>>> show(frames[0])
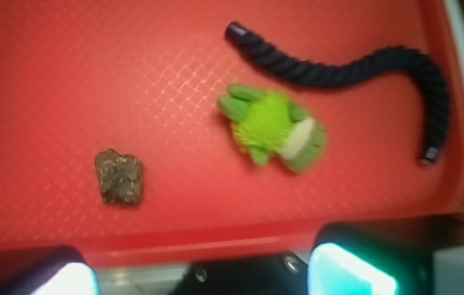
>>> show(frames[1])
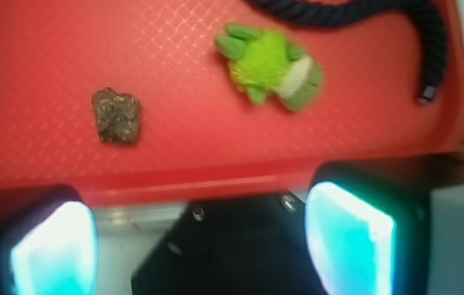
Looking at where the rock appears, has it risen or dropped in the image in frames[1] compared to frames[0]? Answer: risen
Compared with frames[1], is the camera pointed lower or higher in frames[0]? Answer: higher
